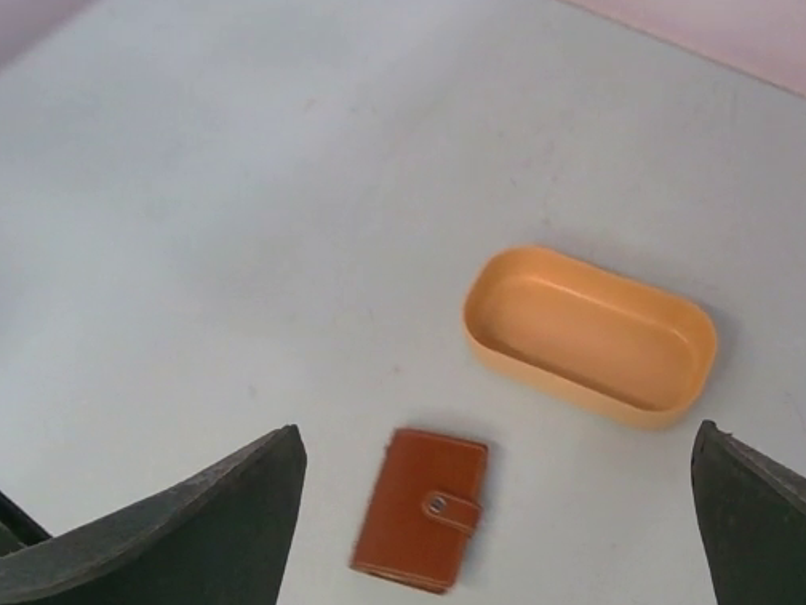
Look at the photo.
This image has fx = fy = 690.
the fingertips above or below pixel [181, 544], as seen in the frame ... above
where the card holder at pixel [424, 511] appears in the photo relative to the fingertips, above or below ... below
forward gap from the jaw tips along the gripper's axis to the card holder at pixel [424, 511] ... 0.138 m
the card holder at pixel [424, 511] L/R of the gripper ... left
